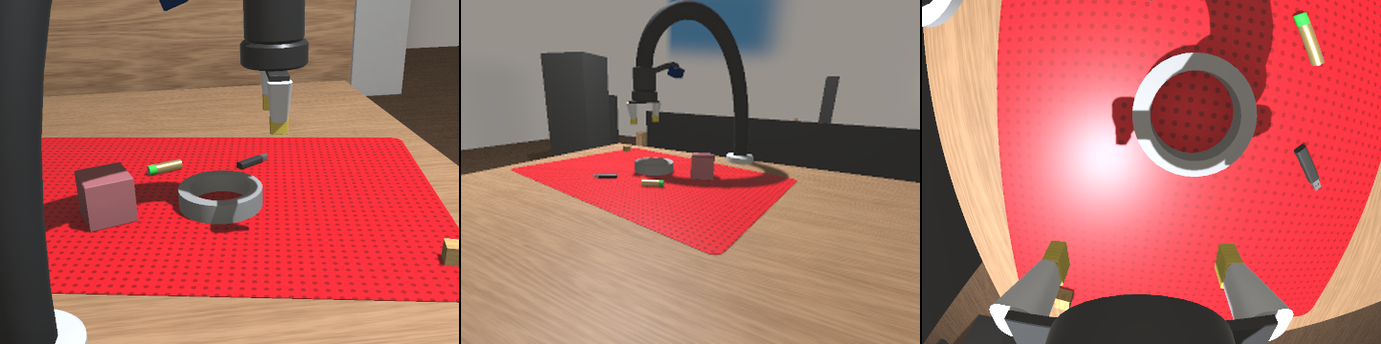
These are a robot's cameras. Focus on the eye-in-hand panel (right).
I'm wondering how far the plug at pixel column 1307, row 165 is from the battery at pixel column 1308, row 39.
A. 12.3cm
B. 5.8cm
A
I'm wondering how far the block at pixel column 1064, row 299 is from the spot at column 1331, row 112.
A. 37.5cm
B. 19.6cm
A
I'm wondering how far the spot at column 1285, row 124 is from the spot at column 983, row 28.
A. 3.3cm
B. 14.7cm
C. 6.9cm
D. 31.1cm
D
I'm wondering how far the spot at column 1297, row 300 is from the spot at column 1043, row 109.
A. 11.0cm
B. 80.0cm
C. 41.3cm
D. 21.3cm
C
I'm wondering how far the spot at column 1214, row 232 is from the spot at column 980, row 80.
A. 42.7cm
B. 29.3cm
B
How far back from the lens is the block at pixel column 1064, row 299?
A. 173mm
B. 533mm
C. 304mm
C
